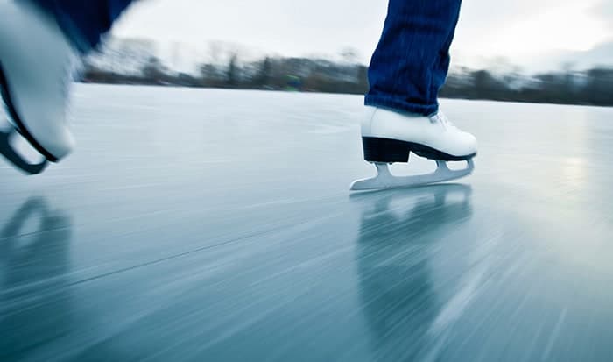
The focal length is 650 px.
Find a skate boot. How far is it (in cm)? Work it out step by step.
Pixel: (416, 140)
Endpoints: (363, 147), (475, 147)
Size in pixels = 475 - 363 = 112 px
Real size ≈ 25.0 cm
Depth = focal length · real size / size in pixels = 650 · 25.0 / 112 = 145.1 cm
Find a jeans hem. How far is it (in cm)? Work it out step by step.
Pixel: (400, 105)
Endpoints: (364, 99), (437, 110)
Size in pixels = √((437 - 364)² + (110 - 99)²) = 74 px
Real size ≈ 16.0 cm
Depth = focal length · real size / size in pixels = 650 · 16.0 / 74 = 140.5 cm
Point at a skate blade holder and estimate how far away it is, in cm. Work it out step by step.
Pixel: (412, 180)
Endpoints: (351, 184), (474, 169)
Size in pixels = √((474 - 351)² + (184 - 169)²) = 124 px
Real size ≈ 28.1 cm
Depth = focal length · real size / size in pixels = 650 · 28.1 / 124 = 147.3 cm
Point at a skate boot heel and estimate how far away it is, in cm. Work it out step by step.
Pixel: (385, 150)
Endpoints: (363, 147), (409, 152)
Size in pixels = √((409 - 363)² + (152 - 147)²) = 46 px
Real size ≈ 10.1 cm
Depth = focal length · real size / size in pixels = 650 · 10.1 / 46 = 142.7 cm
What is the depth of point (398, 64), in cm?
139.7
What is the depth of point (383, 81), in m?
1.42
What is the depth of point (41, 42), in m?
1.05
